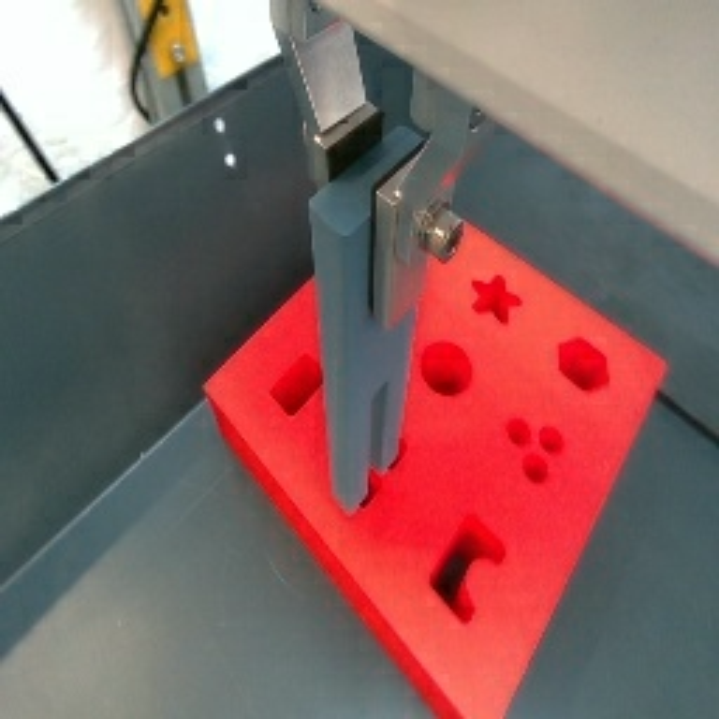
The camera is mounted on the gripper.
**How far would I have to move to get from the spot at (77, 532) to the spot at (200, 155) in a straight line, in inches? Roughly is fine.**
8 in

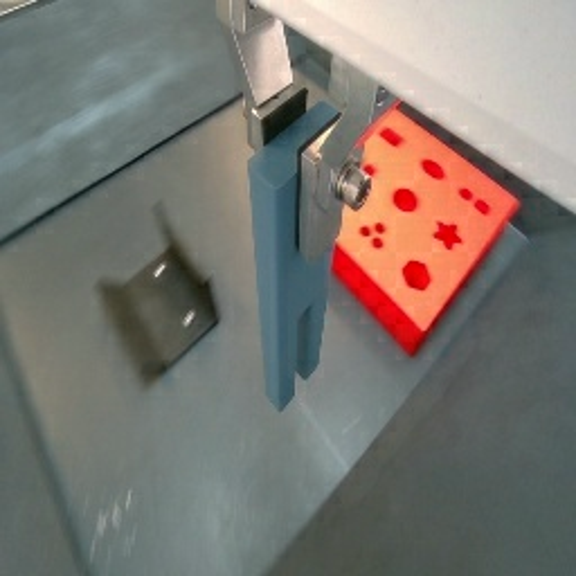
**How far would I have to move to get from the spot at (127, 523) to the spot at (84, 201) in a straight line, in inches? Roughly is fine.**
15 in

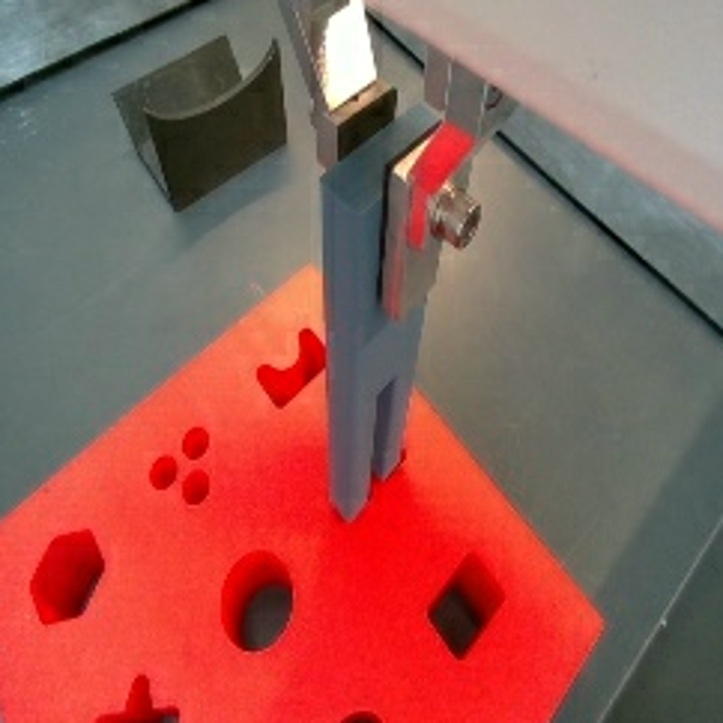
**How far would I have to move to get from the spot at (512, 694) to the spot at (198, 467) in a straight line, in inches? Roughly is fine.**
7 in

